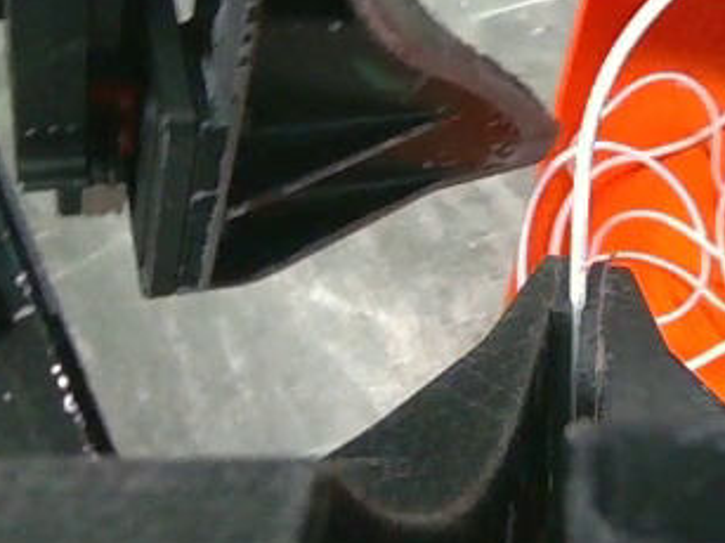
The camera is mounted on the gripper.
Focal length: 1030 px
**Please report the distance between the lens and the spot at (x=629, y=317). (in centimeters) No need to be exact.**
11 centimeters

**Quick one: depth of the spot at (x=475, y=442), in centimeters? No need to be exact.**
8 centimeters

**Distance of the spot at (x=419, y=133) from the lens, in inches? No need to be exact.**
7 inches

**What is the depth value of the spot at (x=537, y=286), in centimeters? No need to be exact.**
13 centimeters

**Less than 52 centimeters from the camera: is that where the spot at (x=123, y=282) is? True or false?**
True

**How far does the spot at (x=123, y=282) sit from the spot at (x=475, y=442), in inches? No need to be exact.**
13 inches

